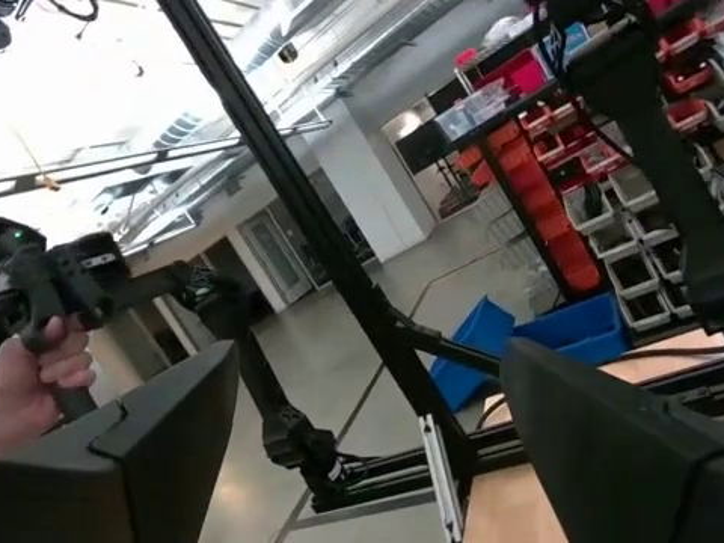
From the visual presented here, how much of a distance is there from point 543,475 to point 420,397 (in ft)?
1.908

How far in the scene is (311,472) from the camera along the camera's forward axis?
78.1cm

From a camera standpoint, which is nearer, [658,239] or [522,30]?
[658,239]

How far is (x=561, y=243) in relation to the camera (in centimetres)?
250.7

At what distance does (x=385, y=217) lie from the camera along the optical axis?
593.0 centimetres

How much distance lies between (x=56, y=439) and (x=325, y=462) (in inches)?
30.73

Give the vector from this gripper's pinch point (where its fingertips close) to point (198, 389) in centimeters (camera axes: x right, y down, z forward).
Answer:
(-2.8, 0.0, -3.2)

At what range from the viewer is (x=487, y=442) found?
2.298 feet

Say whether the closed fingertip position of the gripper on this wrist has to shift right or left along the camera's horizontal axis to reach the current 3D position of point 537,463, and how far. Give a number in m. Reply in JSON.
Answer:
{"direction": "right", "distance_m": 0.032}

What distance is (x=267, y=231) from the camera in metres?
5.562

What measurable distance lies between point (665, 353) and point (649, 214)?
4.986 feet

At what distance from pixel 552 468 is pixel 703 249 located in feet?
1.690

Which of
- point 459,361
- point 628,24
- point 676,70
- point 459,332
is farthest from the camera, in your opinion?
point 459,332

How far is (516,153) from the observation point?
246.0cm

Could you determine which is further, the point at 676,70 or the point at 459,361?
the point at 676,70

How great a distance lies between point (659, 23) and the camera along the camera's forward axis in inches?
71.56

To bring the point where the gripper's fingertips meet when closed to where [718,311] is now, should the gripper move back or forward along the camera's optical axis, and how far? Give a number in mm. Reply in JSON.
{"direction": "forward", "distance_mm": 399}

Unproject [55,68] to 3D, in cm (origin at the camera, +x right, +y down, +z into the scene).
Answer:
(-195.4, -129.4, 292.5)

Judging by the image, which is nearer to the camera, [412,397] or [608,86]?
[608,86]

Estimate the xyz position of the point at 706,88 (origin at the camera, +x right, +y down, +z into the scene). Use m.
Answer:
(1.204, -0.644, 1.809)

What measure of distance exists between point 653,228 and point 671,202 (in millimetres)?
1682

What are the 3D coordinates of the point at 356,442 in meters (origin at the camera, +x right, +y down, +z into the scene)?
(-0.037, 1.009, 2.868)

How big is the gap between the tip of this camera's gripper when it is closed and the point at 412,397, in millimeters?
572

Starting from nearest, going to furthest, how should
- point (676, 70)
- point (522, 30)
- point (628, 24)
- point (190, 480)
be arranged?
point (190, 480), point (628, 24), point (676, 70), point (522, 30)

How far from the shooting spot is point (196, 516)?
0.261ft

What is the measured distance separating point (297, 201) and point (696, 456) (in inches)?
22.91

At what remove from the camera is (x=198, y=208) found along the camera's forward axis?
533.2cm
